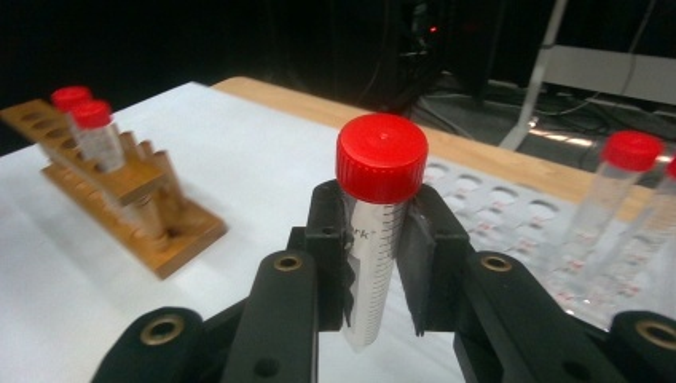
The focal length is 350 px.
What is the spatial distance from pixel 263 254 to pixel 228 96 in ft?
1.14

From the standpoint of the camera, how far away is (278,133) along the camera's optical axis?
0.45 meters

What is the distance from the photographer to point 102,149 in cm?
23.3

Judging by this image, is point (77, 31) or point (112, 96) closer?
point (77, 31)

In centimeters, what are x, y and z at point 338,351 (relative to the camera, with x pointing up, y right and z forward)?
(-10.3, 0.1, 22.2)

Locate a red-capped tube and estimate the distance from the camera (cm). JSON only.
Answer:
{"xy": [377, 232], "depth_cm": 7.7}

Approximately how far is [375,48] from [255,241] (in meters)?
1.32

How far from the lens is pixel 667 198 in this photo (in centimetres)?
16.6

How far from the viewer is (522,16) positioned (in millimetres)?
1788

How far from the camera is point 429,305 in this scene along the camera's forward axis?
0.253 feet

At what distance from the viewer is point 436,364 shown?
0.696 feet

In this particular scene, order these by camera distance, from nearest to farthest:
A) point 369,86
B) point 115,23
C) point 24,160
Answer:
point 24,160 → point 115,23 → point 369,86

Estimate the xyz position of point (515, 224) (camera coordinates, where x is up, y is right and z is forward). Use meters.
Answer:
(-0.020, 0.108, 0.208)

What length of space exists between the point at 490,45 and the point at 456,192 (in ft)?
4.79

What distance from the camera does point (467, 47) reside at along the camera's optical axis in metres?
1.69

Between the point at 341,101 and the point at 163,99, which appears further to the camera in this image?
the point at 341,101

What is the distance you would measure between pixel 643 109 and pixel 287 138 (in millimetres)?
2023

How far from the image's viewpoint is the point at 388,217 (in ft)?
0.24
